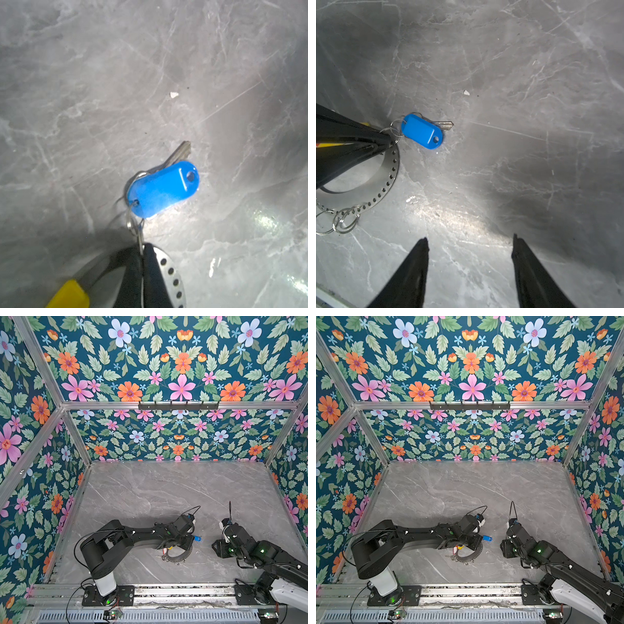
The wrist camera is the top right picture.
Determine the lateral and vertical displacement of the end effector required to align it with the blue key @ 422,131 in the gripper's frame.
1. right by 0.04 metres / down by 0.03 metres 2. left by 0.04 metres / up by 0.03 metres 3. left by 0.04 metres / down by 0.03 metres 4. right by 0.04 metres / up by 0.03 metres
2
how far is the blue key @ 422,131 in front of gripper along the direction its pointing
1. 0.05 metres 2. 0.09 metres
2
